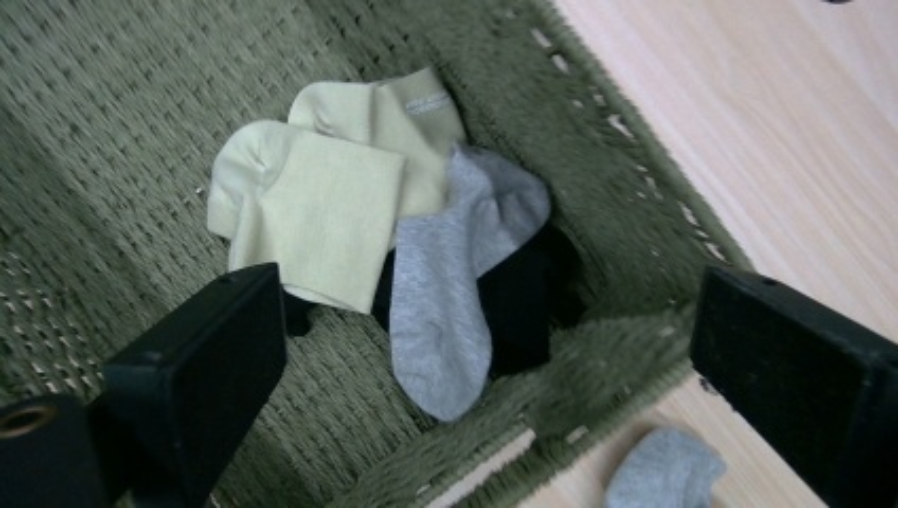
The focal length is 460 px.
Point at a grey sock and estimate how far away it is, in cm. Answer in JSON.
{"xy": [456, 242], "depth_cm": 20.5}
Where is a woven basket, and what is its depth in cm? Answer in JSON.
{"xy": [138, 79], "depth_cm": 25.9}
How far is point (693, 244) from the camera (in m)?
0.159
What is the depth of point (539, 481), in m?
0.149
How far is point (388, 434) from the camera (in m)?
0.260
